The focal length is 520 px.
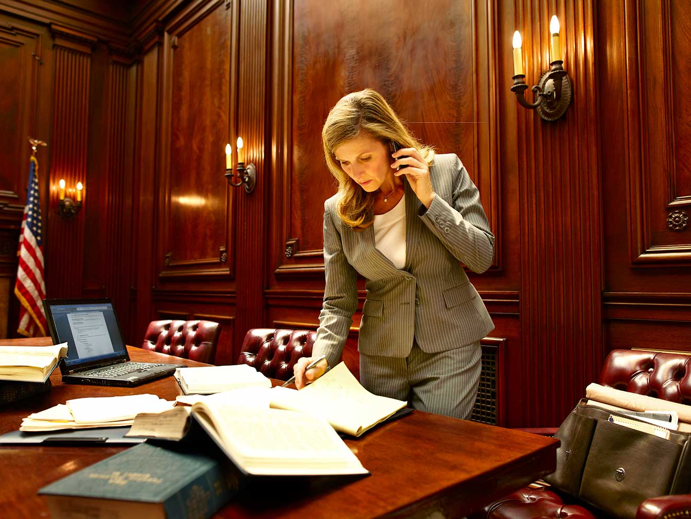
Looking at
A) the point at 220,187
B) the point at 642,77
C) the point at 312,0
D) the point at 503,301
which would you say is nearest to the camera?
the point at 642,77

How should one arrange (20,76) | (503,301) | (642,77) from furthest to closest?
(20,76)
(503,301)
(642,77)

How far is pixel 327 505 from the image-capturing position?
2.19 feet

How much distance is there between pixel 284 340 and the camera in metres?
2.15

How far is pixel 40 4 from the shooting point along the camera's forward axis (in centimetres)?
525

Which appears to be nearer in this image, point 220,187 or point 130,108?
point 220,187

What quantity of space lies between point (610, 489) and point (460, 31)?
2.21 metres

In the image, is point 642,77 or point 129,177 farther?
point 129,177

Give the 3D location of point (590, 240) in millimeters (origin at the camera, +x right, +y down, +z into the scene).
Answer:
(980, -76, 2083)

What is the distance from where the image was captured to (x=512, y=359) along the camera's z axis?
2.35 meters

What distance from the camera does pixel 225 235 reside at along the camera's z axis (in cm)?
422

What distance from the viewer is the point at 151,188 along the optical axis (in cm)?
526

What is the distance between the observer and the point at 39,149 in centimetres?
519

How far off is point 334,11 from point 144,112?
9.71 feet

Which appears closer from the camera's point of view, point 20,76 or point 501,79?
point 501,79

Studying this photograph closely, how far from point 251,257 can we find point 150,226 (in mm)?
1904

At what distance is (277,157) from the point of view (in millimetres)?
3760

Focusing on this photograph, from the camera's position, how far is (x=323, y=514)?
642 mm

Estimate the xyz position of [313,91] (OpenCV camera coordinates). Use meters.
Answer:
(-0.22, -1.15, 3.54)

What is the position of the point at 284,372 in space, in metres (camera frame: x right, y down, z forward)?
(-0.25, 0.46, 2.09)

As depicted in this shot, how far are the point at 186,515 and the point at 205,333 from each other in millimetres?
2037

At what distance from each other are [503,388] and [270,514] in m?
1.92

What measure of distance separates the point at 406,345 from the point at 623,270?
1134mm
